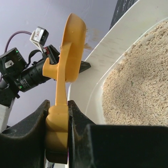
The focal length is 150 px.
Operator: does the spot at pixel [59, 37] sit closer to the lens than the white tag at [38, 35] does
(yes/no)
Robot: no
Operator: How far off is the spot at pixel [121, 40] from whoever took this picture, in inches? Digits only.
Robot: 15.4
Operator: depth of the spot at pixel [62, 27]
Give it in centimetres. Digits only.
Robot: 78.0
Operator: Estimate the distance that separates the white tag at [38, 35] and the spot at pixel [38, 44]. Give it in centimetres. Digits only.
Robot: 2.4
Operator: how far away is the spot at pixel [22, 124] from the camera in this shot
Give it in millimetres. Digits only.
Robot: 82
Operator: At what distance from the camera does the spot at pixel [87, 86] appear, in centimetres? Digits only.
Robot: 43.3
